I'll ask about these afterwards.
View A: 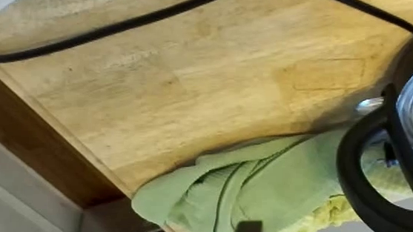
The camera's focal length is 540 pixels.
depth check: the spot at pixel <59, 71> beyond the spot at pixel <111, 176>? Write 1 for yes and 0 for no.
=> 0
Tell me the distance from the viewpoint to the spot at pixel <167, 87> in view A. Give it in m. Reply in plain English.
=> Looks like 0.567 metres.
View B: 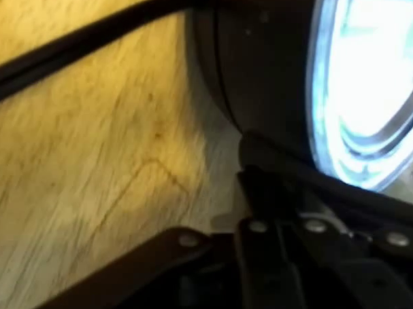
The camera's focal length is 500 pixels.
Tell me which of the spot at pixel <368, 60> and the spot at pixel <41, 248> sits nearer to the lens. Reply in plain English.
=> The spot at pixel <41, 248> sits closer.
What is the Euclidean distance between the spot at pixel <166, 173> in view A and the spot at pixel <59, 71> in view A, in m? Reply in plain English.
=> That's roughly 0.178 metres.
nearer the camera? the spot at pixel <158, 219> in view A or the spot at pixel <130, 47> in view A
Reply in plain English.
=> It looks like the spot at pixel <130, 47> in view A is nearer.
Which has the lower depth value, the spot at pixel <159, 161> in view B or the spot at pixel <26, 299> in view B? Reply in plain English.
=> Should be the spot at pixel <26, 299> in view B.
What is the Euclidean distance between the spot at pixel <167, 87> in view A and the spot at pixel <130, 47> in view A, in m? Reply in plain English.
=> About 0.057 metres apart.
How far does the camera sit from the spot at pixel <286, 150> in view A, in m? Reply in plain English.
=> Around 0.595 metres.
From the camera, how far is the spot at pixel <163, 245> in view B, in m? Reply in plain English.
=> That's 0.118 metres.
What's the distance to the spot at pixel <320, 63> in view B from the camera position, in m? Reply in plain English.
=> About 0.141 metres from the camera.
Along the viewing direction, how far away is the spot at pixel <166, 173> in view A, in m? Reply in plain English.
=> Approximately 0.667 metres.
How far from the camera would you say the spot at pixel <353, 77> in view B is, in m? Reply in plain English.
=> I'd estimate 0.177 metres.
